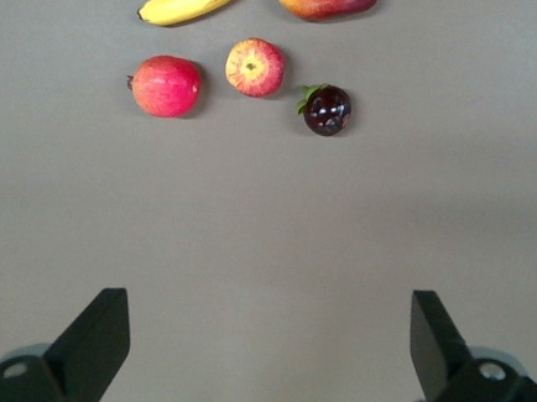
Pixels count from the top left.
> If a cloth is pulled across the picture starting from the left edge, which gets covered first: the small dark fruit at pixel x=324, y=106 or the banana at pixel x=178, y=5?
the banana
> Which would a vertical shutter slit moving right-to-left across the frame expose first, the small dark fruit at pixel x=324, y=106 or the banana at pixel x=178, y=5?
the small dark fruit
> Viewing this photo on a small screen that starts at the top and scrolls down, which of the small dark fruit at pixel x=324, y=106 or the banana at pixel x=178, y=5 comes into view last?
the small dark fruit
